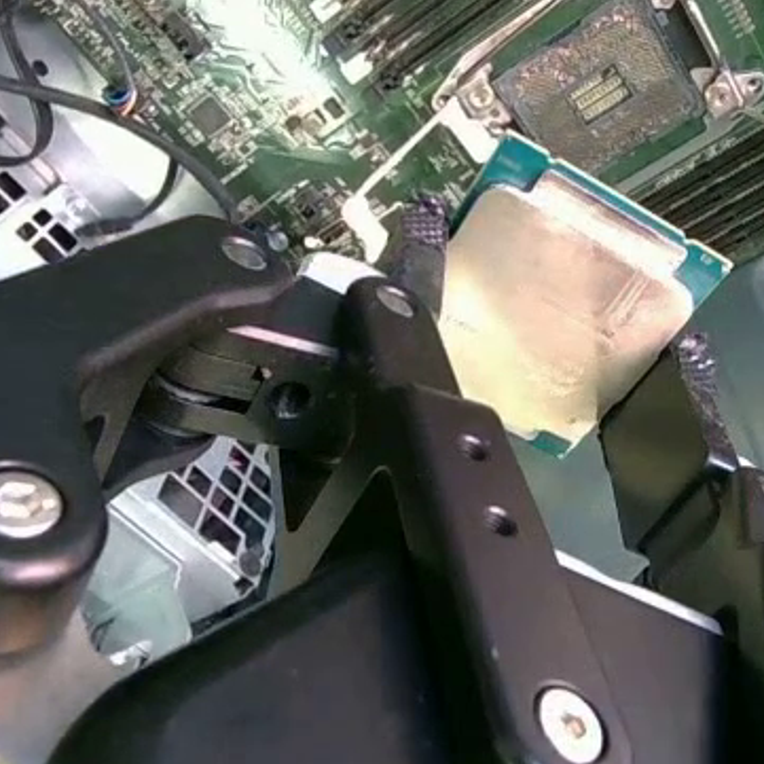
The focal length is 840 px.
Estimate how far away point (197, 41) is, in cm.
29.0
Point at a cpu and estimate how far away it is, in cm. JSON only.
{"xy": [566, 326], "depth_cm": 14.6}
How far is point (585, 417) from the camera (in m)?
0.158
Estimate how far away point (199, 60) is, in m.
0.294
